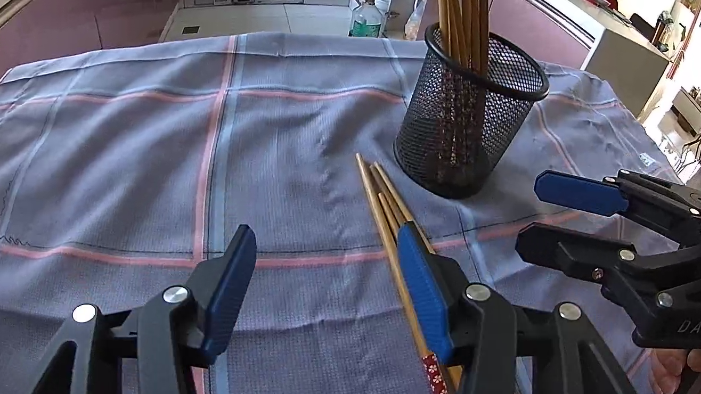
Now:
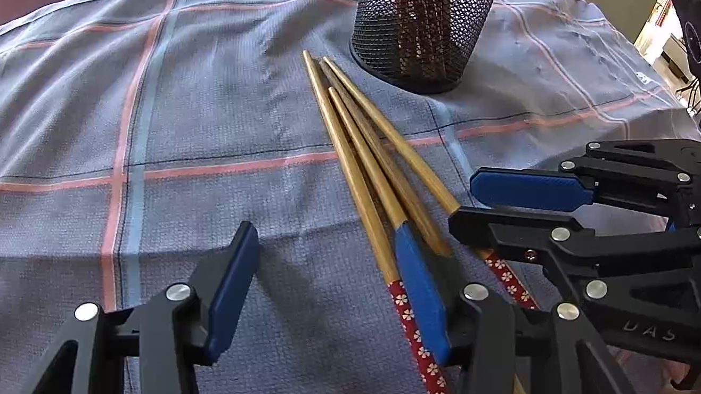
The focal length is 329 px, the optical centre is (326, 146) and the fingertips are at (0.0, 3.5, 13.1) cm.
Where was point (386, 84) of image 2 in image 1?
[424, 190]
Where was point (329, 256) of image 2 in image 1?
[378, 336]
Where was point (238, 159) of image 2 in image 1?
[306, 255]
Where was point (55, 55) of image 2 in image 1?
[115, 117]
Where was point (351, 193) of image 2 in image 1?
[395, 285]
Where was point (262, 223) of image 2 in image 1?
[327, 310]
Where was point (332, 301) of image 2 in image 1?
[379, 369]
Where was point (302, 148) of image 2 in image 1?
[357, 248]
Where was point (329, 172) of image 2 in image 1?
[379, 268]
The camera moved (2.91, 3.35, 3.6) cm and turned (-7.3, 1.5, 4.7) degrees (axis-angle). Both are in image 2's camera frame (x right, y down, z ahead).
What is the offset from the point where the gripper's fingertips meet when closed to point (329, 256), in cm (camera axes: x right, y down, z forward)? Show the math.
Same point in image 1: (378, 336)
Lens distortion: too large to triangulate
Depth by eye: about 12.5 cm
Right of the camera: about 0.2 cm
Down from the camera: about 4.4 cm
Offset = (right, down, depth) - fingertips = (0.2, 4.4, 12.5) - (0.0, 3.5, 13.1) = (0.2, 0.9, -0.6) cm
Between the fingers? yes
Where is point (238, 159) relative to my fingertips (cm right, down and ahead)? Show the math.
Same point in image 1: (306, 255)
Lens distortion: small
Corrected for the turn = (306, 255) rotated by (7.3, -1.5, -4.7) degrees = (305, 212)
Shift in x = 305 - 238 = 67 px
Pixels from centre = 305 - 326 = -21 px
Depth = (focal length * move right - pixels from centre * move ahead) / shift = (329 * 2.91 - (-21) * 3.6) / 67 = (957.39 - (-75.6)) / 67 = 1032.99 / 67 = 15.4 cm
Right of the camera = (x - centre x) * depth / focal length = (238 - 326) * 15.4 / 329 = -4.1 cm
Down from the camera = (y - centre y) * depth / focal length = (159 - 146) * 15.4 / 329 = 0.6 cm
Offset = (right, down, depth) - fingertips = (-4.1, 0.6, 15.4) - (0.0, 3.5, 13.1) = (-4.1, -2.9, 2.3) cm
Between the fingers? no
